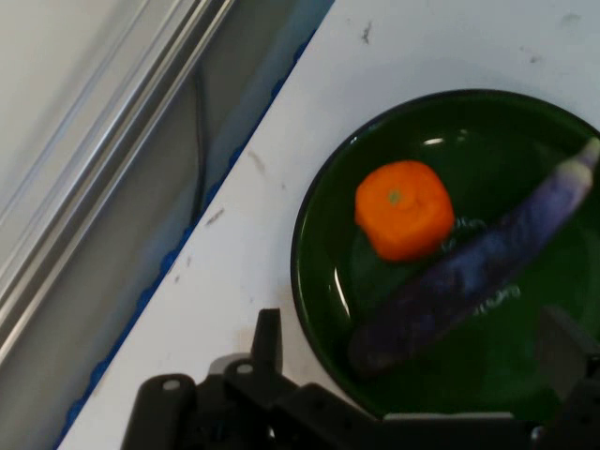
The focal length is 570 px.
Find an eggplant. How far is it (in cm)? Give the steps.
Pixel: (469, 272)
Endpoints: (466, 242), (501, 287)
Size in pixels = √((501 - 466)² + (287 - 242)²) = 57 px
Physical size ≈ 3.3 cm
Distance from the camera = focal length × physical size / size in pixels = 570 × 3.3 / 57 = 33.0 cm
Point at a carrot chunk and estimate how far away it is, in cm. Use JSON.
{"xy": [404, 208], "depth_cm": 35.0}
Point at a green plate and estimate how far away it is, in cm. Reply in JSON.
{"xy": [505, 141], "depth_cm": 38.4}
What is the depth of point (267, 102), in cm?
79.2
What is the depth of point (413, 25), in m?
0.434
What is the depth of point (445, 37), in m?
0.424
